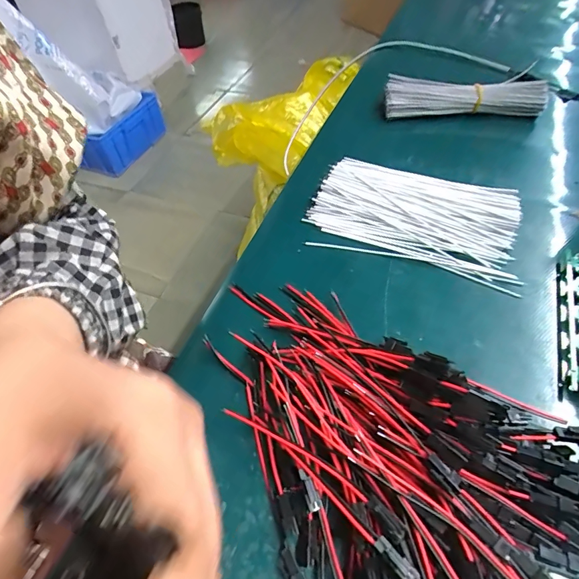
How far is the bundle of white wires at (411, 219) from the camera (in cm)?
30.9
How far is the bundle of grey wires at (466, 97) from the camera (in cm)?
39.6
